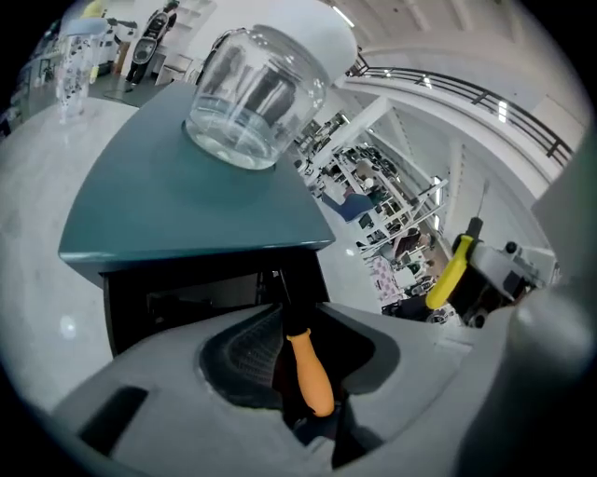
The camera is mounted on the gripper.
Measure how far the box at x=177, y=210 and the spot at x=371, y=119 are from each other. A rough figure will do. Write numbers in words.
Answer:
Three hundred thirty-nine centimetres.
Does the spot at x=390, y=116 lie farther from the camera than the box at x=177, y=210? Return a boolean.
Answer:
True
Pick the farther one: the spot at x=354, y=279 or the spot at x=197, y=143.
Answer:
The spot at x=354, y=279.
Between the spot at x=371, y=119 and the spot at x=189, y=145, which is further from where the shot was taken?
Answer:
The spot at x=371, y=119.
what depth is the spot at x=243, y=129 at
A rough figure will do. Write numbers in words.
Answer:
Six centimetres.
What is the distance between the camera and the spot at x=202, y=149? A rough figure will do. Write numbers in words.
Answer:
Seven centimetres.
